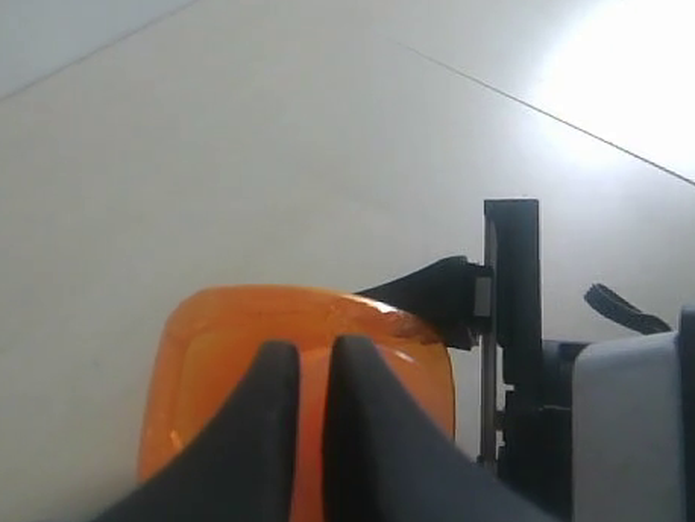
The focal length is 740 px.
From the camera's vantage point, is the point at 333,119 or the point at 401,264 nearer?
the point at 401,264

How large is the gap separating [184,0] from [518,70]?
1.091 feet

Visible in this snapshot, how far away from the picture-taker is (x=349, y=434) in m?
0.09

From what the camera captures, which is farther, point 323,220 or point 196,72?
point 196,72

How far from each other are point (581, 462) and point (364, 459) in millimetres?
112

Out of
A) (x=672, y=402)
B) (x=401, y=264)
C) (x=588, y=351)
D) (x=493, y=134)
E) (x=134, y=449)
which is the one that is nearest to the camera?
(x=672, y=402)

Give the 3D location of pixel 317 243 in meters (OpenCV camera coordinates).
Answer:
(-0.021, -0.012, 0.523)

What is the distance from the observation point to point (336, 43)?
2.331ft

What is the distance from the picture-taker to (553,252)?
56.6 cm

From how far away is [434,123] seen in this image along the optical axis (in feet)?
2.14

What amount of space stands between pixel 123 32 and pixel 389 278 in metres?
0.34

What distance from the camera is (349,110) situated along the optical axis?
0.64 metres

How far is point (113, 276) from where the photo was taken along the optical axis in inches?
18.36

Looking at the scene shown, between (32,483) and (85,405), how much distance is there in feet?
0.16

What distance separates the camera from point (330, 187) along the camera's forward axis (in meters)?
0.57

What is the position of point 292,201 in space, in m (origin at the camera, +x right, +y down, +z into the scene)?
(-0.041, -0.044, 0.548)

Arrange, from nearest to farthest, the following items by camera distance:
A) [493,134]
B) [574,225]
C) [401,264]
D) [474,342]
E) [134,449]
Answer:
1. [474,342]
2. [134,449]
3. [401,264]
4. [574,225]
5. [493,134]

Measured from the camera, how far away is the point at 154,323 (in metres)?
0.45

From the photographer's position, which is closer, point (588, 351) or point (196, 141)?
point (588, 351)

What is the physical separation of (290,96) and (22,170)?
0.23 m

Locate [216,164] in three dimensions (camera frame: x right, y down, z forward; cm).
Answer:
(-9.9, -7.3, 55.8)

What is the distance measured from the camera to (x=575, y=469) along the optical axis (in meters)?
0.18
